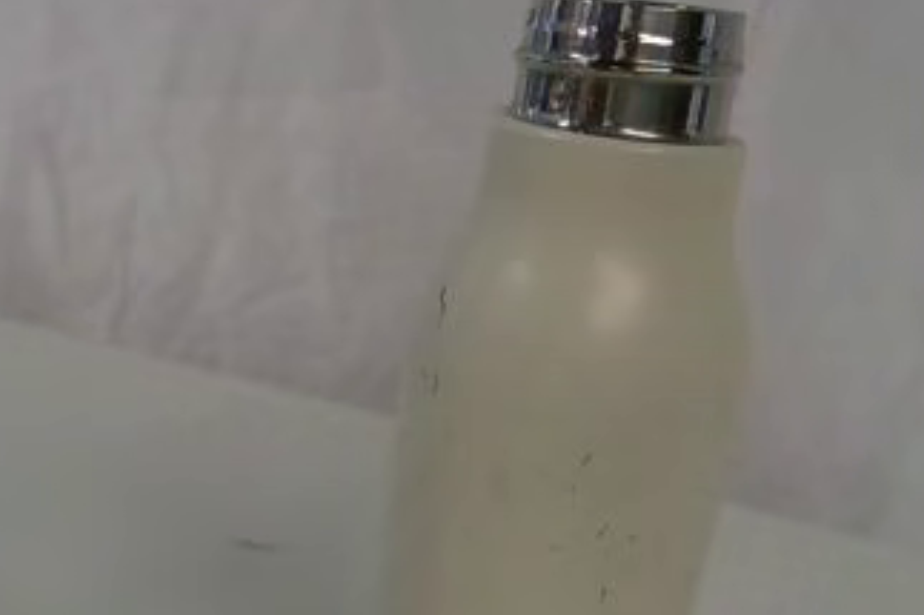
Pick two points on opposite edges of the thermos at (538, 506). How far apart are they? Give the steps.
Actual size ~ 6.3 cm
Opposite edges: (395, 483), (712, 534)
Apparent size = sqrt((712 - 395)**2 + (534 - 483)**2) = 321 px
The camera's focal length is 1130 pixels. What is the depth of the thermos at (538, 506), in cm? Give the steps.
Distance from the camera = focal length * actual size / apparent size = 1130 * 6.3 / 321 = 22.2 cm
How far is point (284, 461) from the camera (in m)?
0.546
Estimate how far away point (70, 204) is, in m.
0.728
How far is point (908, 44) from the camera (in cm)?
50.6
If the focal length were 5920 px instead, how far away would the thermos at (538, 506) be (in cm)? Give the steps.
Distance from the camera = focal length * actual size / apparent size = 5920 * 6.3 / 321 = 116.2 cm
